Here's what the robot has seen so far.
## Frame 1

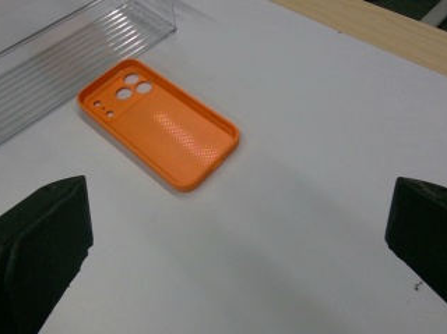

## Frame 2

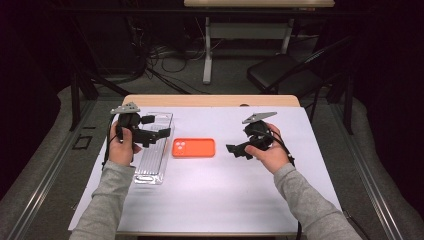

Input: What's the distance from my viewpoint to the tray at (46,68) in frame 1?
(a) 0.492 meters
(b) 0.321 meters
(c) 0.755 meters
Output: b
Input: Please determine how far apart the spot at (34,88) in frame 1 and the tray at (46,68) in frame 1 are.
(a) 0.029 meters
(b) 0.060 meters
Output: a
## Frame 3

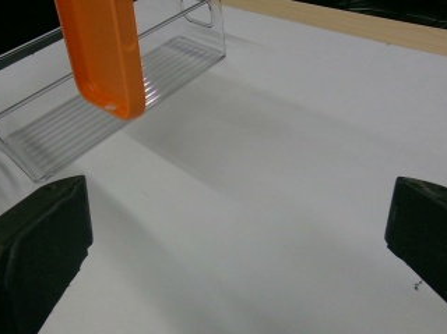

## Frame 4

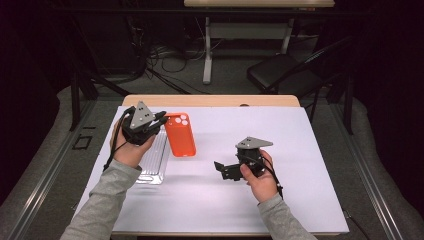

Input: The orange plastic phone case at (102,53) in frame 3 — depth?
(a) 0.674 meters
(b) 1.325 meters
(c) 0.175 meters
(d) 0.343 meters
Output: c
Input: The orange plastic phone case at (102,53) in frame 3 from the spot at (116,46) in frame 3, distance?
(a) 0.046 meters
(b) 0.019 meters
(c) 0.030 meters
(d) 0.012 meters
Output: c
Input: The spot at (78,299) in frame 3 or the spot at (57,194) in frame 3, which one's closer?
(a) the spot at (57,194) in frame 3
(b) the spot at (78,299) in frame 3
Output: a
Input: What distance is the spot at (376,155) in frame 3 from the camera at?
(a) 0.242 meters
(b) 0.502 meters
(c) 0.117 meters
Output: a
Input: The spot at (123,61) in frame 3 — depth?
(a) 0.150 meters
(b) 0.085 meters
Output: a
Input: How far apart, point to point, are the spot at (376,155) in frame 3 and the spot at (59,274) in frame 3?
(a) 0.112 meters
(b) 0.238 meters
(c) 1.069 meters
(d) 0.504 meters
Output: b
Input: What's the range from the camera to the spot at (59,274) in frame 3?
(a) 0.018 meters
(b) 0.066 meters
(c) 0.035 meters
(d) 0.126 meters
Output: b
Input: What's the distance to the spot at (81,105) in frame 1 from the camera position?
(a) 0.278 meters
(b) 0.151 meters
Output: a
